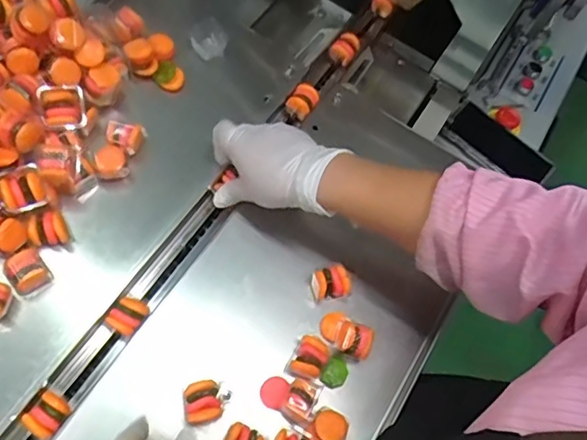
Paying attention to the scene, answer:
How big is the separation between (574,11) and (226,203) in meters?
0.378

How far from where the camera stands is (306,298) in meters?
0.550

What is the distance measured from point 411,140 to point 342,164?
9.04 inches

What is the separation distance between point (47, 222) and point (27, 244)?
27mm

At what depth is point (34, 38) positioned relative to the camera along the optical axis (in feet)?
1.764

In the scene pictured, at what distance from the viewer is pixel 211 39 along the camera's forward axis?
0.638 metres

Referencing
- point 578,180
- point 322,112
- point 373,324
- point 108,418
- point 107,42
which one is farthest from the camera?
point 578,180

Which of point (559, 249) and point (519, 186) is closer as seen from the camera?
point (559, 249)

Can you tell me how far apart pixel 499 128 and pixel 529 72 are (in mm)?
150

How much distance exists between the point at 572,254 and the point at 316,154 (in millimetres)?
220

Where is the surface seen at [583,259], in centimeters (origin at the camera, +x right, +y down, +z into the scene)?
(18.8, 2.5, 36.0)

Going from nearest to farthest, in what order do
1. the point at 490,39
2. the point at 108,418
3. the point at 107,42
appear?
the point at 107,42
the point at 108,418
the point at 490,39

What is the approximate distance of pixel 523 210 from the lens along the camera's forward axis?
40.2cm

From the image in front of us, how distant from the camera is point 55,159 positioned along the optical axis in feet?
1.643

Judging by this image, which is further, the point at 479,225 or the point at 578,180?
the point at 578,180

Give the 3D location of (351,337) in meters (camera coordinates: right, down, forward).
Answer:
(0.052, 0.106, 0.501)

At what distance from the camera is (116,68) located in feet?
1.840

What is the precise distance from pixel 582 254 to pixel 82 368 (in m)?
0.424

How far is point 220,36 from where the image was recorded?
0.631 meters

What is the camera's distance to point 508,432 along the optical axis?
0.260 m

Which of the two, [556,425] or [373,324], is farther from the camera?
[373,324]

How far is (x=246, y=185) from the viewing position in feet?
1.680

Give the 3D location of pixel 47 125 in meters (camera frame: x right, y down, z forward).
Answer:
(-0.232, -0.089, 0.525)
